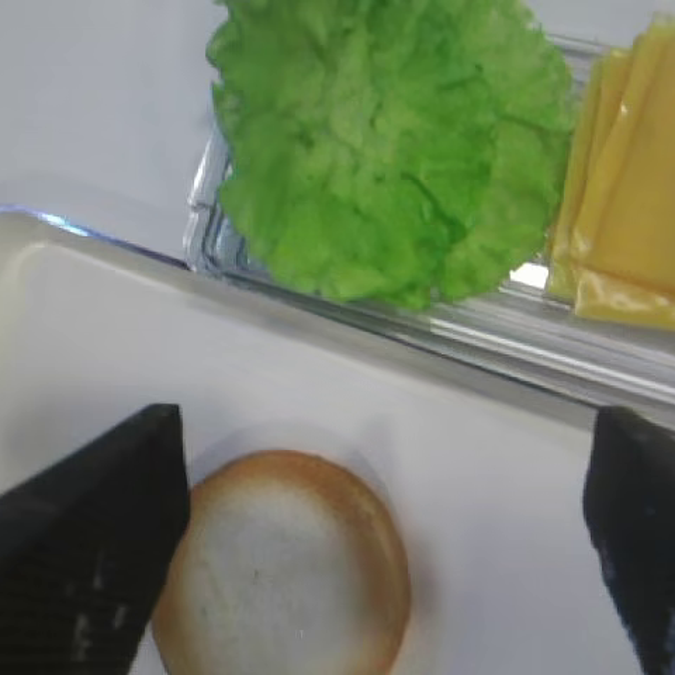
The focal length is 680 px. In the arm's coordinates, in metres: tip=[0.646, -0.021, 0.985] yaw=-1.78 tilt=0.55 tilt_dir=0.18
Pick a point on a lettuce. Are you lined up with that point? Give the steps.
Lettuce: pixel (395, 130)
Spot straight below the gripper: (468, 428)
Gap right in the image ≈ -0.019 m
Gap up in the image ≈ 0.100 m
Image right, in the arm's axes = (cos(yaw), sin(yaw)) = (cos(-1.78), sin(-1.78)) = (-0.208, -0.978)
Image up, in the arm's axes = (-sin(yaw), cos(yaw)) = (0.978, -0.208)
Move = gap right × image right + gap up × image up = -0.019 × (-0.208, -0.978) + 0.100 × (0.978, -0.208) = (0.102, -0.002) m
Goal = tip + move = (0.646, -0.021) + (0.102, -0.002) = (0.748, -0.023) m
Distance to move = √(0.102² + (-0.002)²) = 0.102 m
Lined up (within 0.02 m)? 0.102 ≥ 0.02, so no
